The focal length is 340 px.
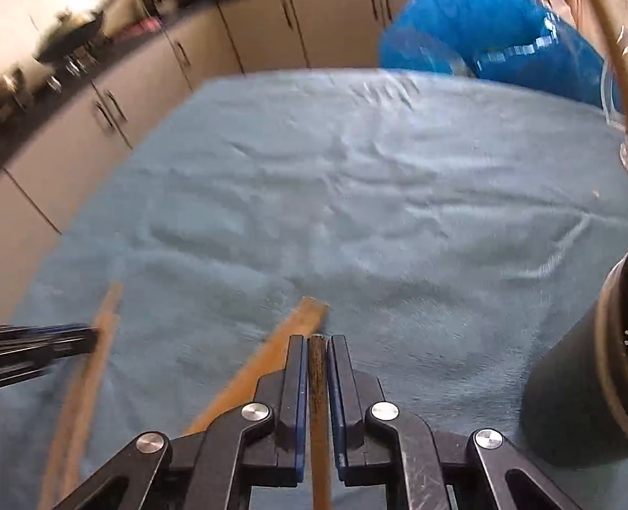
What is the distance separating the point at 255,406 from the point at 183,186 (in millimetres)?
291

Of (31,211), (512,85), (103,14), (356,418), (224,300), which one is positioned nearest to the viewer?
(356,418)

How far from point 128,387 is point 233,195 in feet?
0.61

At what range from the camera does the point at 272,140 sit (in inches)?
13.29

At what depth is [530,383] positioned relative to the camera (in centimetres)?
14.0

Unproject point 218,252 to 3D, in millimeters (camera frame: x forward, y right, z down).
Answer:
(258, -75, -2)

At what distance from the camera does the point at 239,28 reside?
1.27 meters

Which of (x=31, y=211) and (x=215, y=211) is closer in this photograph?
(x=215, y=211)

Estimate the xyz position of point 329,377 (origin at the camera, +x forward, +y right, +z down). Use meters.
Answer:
(0.100, 0.005, 0.038)

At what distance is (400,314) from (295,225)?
108mm

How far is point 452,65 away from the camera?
0.53m

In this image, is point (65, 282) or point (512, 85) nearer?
point (65, 282)

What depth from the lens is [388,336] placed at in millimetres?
192

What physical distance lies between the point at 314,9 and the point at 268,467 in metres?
1.48

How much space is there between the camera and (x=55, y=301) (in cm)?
26.3

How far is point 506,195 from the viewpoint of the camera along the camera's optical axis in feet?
0.77

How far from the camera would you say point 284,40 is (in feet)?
4.17

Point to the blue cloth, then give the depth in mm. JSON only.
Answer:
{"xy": [372, 206], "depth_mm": 254}
